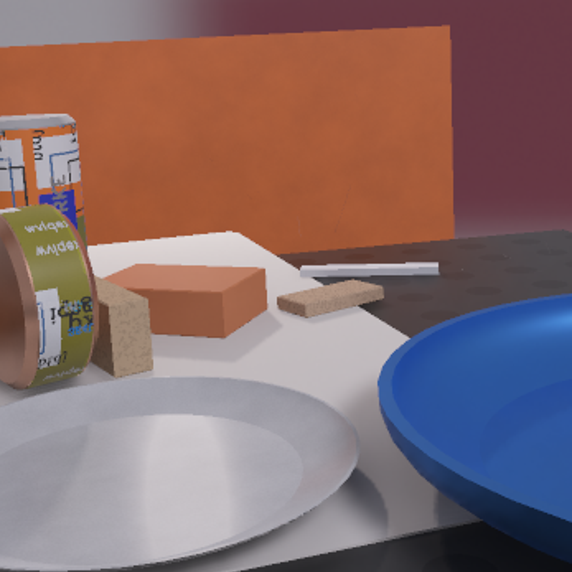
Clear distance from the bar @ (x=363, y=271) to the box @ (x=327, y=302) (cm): 4.5
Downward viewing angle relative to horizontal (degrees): 13
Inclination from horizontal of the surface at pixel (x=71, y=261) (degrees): 61
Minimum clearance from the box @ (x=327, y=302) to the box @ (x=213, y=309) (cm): 0.6
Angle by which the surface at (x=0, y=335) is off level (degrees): 90
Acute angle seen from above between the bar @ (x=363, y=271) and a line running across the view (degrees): 8
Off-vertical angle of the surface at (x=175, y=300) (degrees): 1
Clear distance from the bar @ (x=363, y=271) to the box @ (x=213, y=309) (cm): 8.6
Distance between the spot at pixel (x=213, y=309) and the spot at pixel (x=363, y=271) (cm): 16.2
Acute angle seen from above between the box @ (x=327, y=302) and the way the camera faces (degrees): 55
